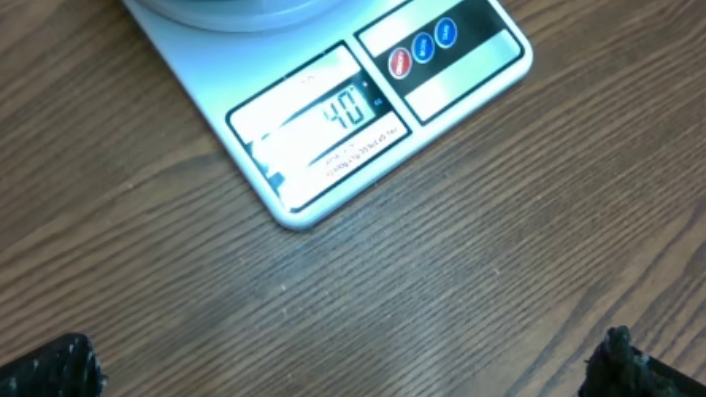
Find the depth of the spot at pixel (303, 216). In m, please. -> 0.228 meters
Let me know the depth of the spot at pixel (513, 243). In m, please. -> 0.244 meters
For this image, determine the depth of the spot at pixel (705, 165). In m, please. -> 0.258 meters
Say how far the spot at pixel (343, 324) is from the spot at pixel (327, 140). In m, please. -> 0.083 meters
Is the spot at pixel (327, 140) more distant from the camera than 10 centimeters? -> yes
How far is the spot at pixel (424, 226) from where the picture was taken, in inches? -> 9.6 inches
